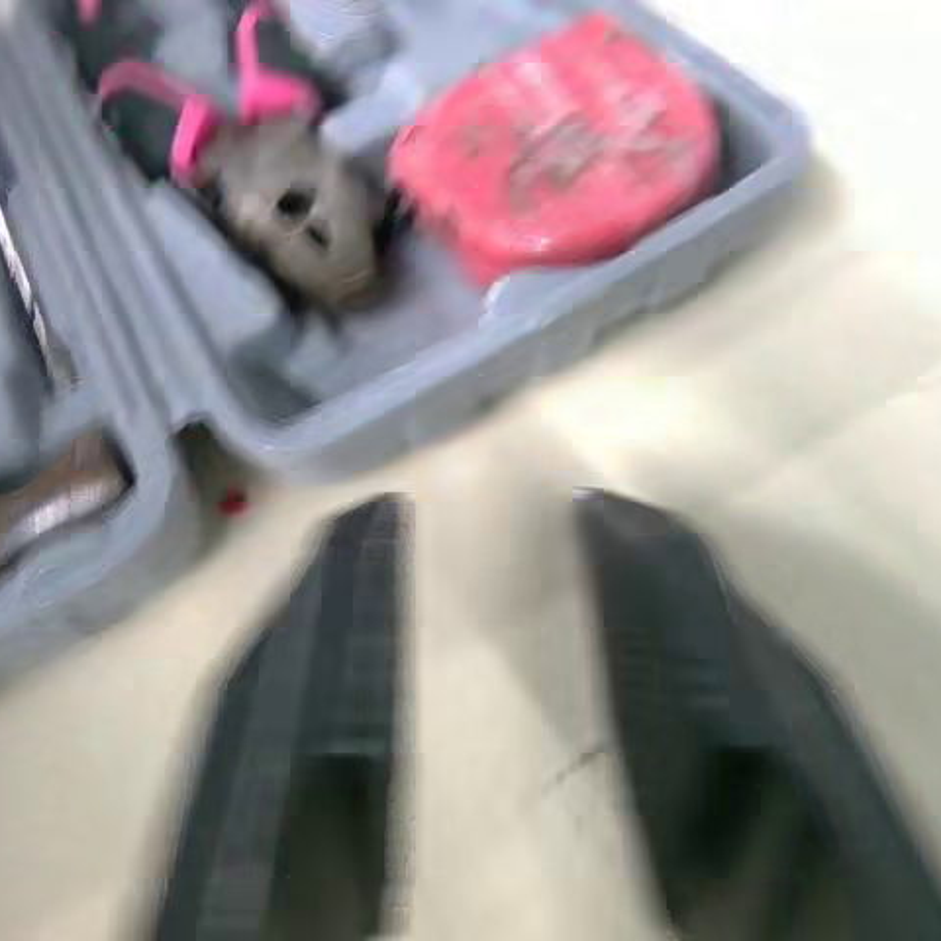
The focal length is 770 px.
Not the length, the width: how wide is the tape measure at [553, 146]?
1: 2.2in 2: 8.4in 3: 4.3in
1
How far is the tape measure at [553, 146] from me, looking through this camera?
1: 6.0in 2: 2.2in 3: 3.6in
1
